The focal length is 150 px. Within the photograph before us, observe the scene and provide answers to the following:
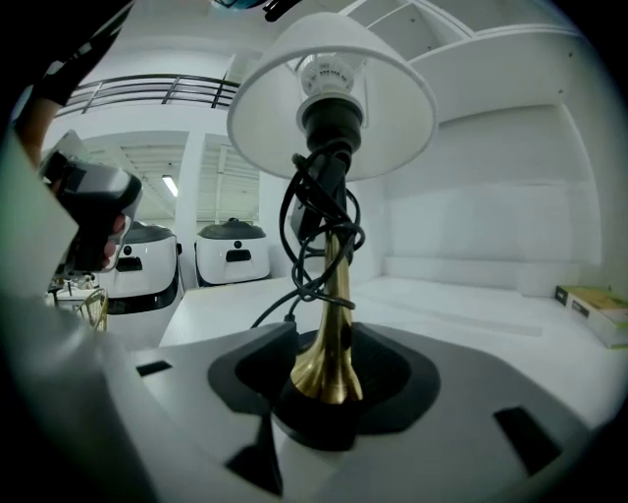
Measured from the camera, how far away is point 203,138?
128.5 cm

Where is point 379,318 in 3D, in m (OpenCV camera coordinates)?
(0.105, 0.116, 0.223)

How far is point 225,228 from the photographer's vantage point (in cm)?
90.1

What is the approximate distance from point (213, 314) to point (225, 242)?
76.4cm

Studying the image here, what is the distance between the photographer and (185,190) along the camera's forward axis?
1255 mm

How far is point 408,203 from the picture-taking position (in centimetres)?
42.3

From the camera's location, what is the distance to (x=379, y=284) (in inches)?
15.49

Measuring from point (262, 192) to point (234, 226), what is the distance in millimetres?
841

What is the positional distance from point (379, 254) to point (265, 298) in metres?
0.373

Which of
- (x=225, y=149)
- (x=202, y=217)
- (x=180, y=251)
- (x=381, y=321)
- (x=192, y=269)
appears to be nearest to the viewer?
(x=381, y=321)

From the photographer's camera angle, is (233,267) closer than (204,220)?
Yes

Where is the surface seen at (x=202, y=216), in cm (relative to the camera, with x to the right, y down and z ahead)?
(-283.6, -81.4, 314.1)

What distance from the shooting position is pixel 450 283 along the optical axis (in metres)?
0.312

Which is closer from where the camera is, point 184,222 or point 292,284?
point 292,284

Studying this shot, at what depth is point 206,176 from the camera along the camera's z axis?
2.404m

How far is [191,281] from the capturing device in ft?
4.022

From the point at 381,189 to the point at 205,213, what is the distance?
4.101 metres

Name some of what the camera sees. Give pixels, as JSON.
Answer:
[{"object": "shade", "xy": [392, 98]}]
